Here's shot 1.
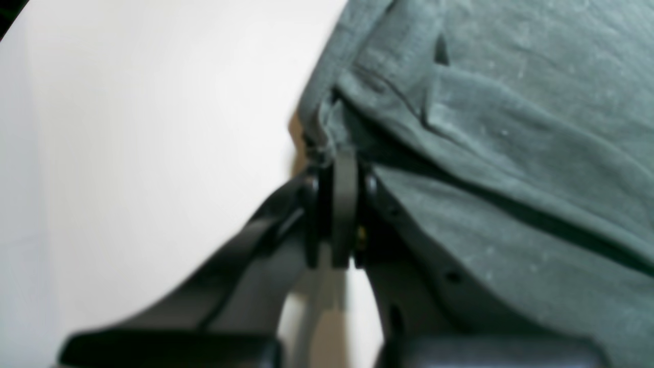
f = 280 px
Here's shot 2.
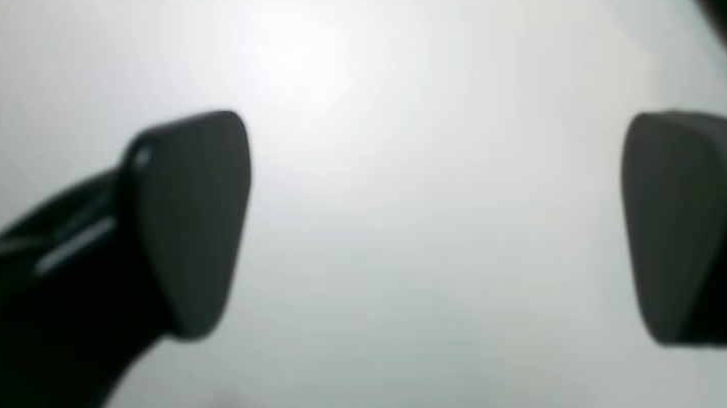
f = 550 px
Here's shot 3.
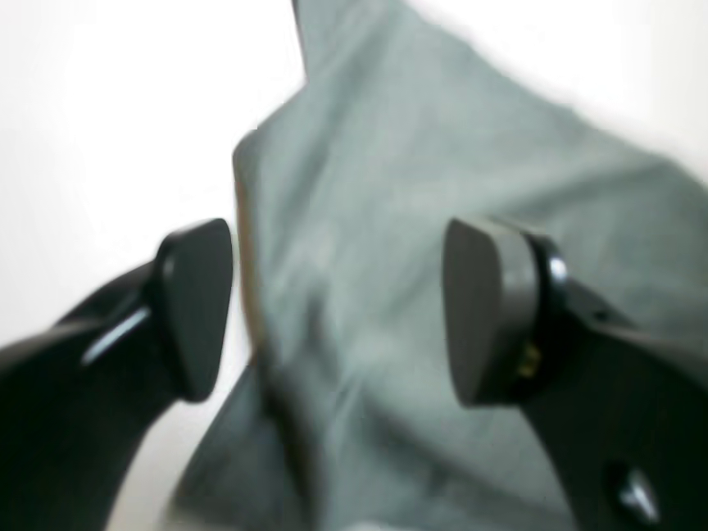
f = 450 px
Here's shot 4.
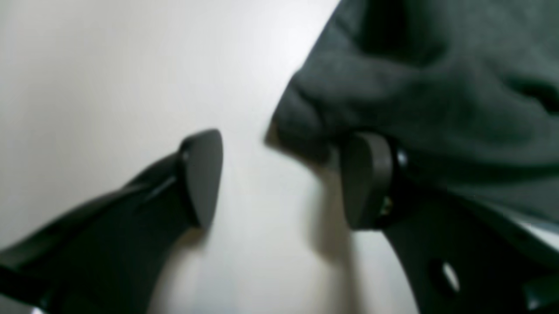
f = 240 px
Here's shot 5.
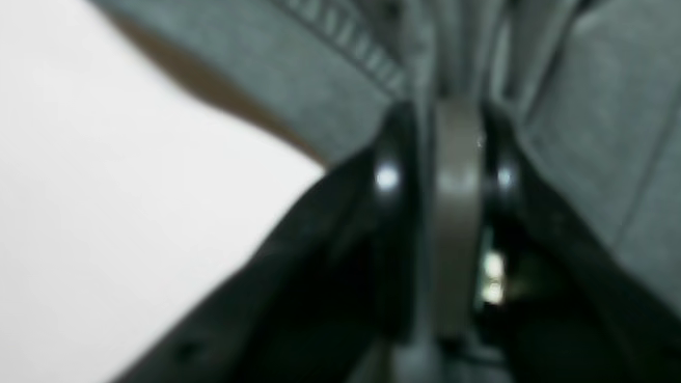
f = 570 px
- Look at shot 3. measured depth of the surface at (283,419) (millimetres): 229
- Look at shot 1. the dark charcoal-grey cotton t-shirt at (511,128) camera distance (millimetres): 139
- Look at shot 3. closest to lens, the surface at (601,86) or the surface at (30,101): surface at (30,101)
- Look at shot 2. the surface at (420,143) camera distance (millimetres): 213
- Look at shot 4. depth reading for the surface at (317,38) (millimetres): 137
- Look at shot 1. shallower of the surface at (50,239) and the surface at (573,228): surface at (50,239)
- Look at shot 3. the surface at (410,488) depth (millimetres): 257
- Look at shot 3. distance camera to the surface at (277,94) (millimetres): 255
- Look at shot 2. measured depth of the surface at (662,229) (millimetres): 75
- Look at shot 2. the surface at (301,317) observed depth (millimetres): 190
